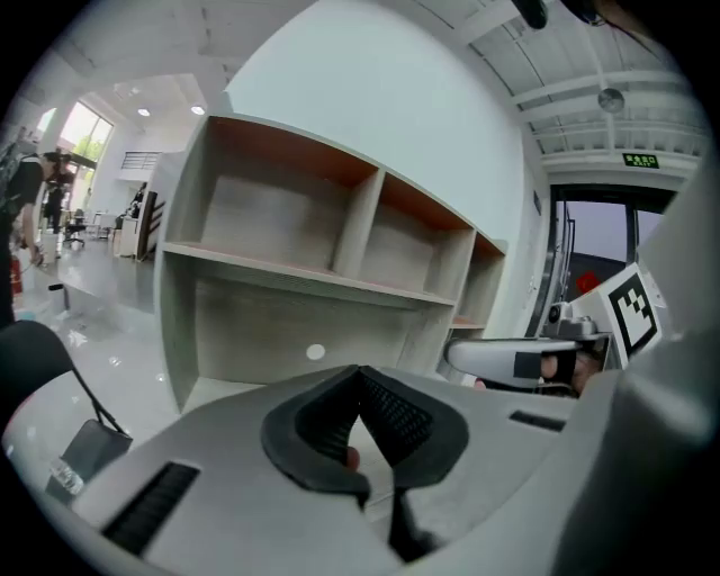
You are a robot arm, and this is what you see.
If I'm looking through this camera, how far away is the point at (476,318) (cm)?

56.8cm.

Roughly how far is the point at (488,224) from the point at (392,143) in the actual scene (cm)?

56.5cm.

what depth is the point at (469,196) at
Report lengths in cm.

54.3cm.

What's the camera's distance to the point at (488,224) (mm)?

626mm.

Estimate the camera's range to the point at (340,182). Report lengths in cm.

36.1cm.

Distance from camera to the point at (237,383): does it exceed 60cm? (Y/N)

N.

